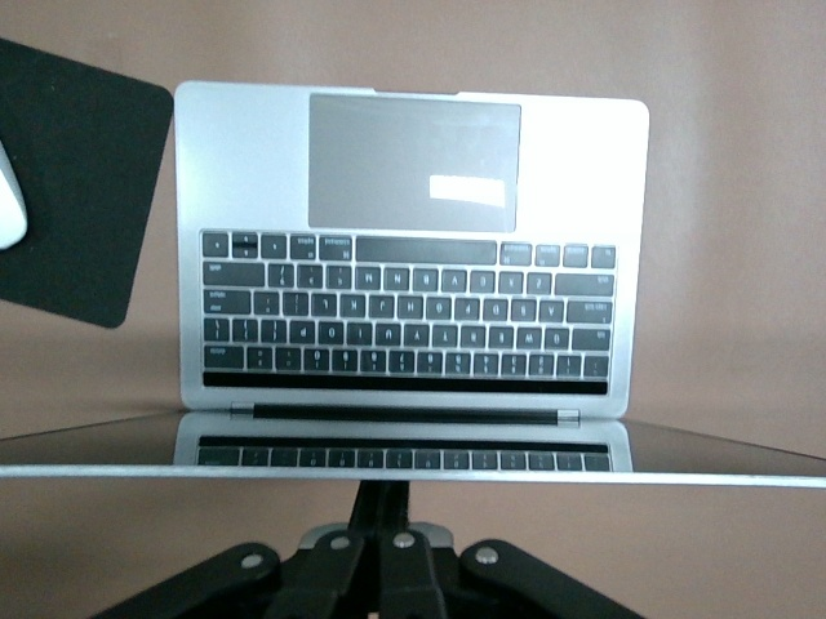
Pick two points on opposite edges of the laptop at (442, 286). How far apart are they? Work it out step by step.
Physical size ≈ 30.4 cm
Edge pixels: (180, 276), (635, 294)
Size in pixels = √((635 - 180)² + (294 - 276)²) = 455 px
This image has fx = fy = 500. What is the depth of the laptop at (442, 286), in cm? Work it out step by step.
Depth = focal length × physical size / size in pixels = 500 × 30.4 / 455 = 33.4 cm
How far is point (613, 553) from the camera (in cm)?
36.1
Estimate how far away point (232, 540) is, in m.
0.352
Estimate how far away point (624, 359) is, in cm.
34.2
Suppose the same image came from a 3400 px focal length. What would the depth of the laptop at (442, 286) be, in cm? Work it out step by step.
Depth = focal length × physical size / size in pixels = 3400 × 30.4 / 455 = 227.2 cm
